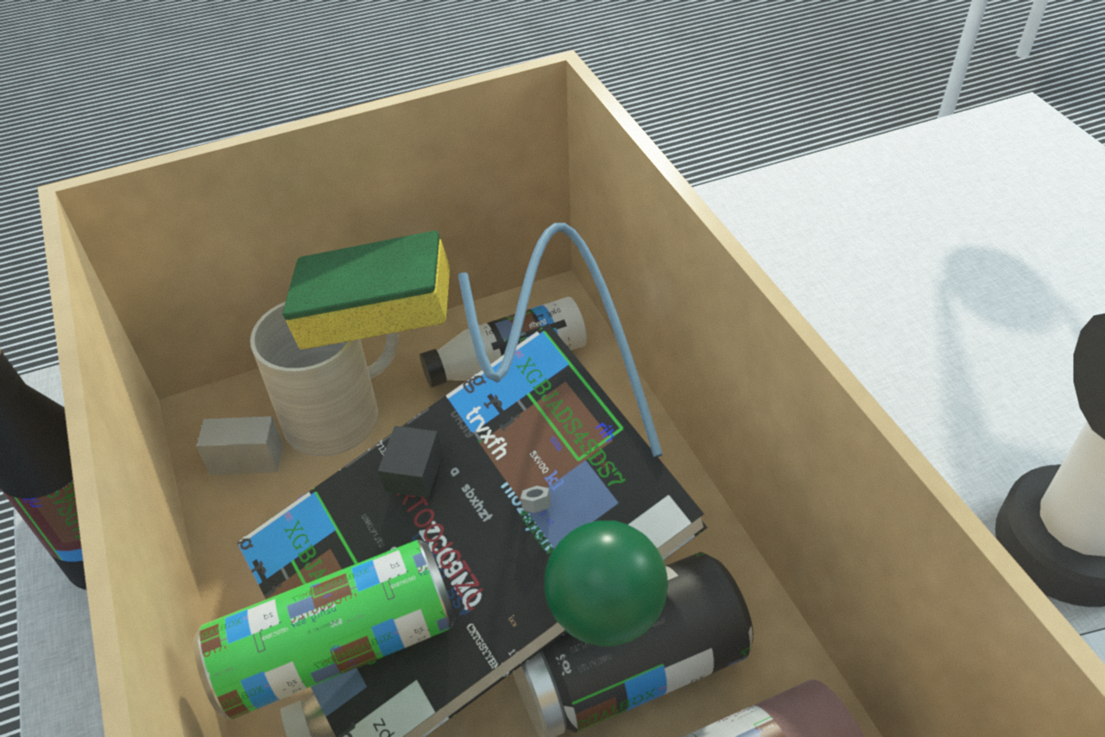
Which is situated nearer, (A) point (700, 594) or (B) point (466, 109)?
(A) point (700, 594)

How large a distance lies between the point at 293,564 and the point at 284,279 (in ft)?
0.895

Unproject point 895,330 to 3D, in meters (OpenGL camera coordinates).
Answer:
(0.298, 0.033, -0.866)

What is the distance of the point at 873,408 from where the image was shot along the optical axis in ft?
1.722

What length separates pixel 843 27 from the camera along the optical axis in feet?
7.805

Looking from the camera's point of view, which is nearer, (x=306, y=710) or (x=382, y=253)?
(x=306, y=710)

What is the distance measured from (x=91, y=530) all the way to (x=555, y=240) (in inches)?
19.86

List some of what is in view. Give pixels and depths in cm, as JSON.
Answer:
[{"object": "block", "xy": [240, 445], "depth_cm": 75.5}, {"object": "mug", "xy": [319, 393], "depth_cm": 73.7}]

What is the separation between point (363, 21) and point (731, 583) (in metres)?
2.183

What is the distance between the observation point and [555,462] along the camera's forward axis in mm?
614

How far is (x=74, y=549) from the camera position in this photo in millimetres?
679

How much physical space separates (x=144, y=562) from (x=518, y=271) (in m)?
0.441

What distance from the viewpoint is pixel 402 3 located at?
2.528 m

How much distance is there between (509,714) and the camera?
2.111 ft

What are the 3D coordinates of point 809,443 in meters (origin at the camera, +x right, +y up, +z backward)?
(0.153, -0.044, -0.592)

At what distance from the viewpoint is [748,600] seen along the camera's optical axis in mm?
693

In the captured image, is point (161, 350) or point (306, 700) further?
point (161, 350)

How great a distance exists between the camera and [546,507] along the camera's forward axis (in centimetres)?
59.1
